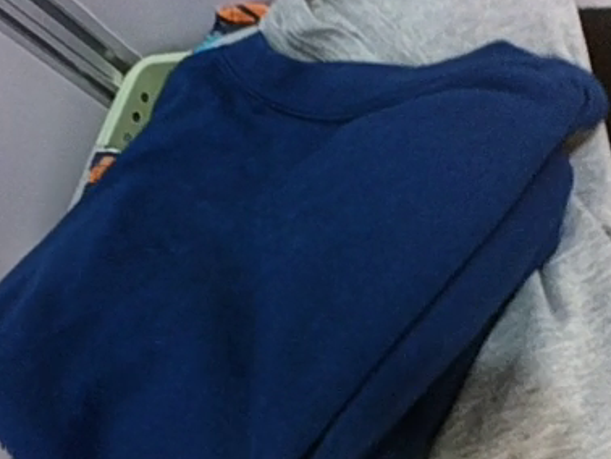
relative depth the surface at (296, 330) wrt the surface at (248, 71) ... -4.4 in
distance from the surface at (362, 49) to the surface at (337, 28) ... 0.6 in
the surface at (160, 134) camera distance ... 10.2 in
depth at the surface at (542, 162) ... 6.0 in
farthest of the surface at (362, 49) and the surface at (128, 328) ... the surface at (362, 49)
